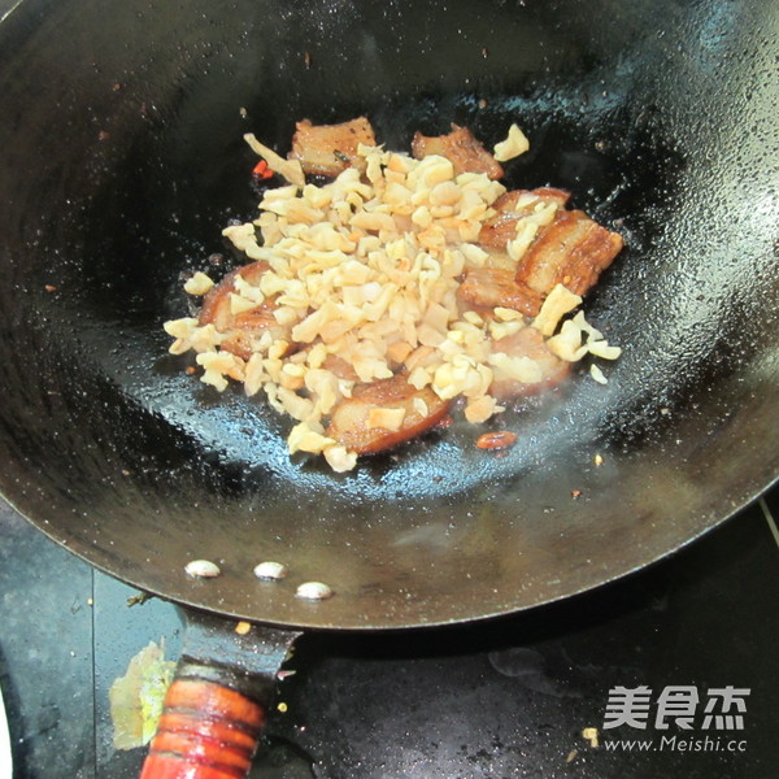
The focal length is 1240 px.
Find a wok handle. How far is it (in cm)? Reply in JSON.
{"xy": [204, 732], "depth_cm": 39.8}
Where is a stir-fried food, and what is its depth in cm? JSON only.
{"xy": [399, 288], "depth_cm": 50.5}
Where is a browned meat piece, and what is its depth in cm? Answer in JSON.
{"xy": [383, 399], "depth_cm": 49.7}
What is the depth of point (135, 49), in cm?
51.0
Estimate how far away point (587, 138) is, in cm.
54.0
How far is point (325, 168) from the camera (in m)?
0.549
